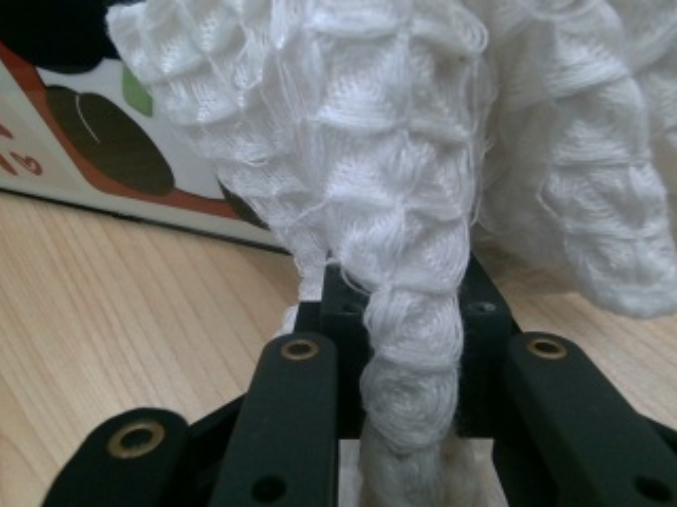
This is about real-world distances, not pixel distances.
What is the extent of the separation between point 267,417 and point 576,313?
10.8 centimetres

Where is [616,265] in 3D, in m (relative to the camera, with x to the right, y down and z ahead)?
(0.046, 0.002, 0.074)

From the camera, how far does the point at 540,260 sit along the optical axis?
8.8 centimetres

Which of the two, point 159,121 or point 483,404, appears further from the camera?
point 159,121

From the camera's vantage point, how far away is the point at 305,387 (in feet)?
0.210

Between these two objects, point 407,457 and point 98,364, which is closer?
point 407,457

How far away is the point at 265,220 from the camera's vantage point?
9.9cm

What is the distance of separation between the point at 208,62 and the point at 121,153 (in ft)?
0.258

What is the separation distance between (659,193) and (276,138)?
0.065 metres

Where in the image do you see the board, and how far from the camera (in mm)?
(7, 127), 160 mm

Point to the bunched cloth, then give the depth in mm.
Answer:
(388,159), 71 mm

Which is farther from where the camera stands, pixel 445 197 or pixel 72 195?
pixel 72 195

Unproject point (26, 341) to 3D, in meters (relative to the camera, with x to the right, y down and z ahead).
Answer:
(-0.121, 0.034, 0.183)

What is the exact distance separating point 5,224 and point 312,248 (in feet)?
0.576

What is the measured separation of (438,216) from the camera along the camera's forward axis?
7.2cm

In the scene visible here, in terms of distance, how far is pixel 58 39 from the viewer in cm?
11.5

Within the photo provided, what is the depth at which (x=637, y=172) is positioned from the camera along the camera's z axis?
0.224 ft

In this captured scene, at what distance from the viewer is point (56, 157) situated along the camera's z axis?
0.164 m

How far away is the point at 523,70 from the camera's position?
6.8 cm
